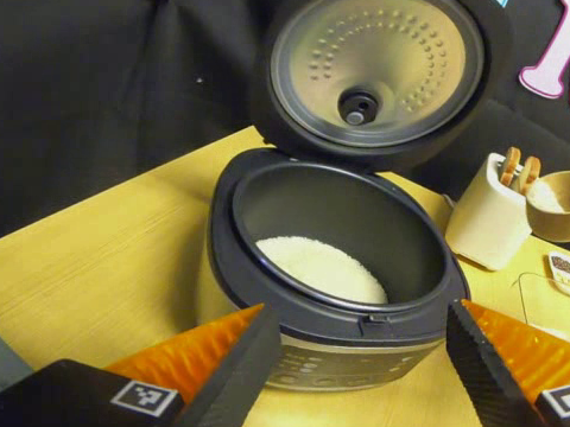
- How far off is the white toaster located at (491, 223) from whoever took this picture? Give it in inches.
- Approximately 21.5 in.
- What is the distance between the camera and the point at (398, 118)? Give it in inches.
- Approximately 14.5 in.
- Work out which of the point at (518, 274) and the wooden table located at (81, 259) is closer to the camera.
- The wooden table located at (81, 259).
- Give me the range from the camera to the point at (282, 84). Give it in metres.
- Approximately 0.335 m.
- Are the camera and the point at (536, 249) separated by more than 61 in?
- No.
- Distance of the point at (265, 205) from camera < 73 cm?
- Yes.
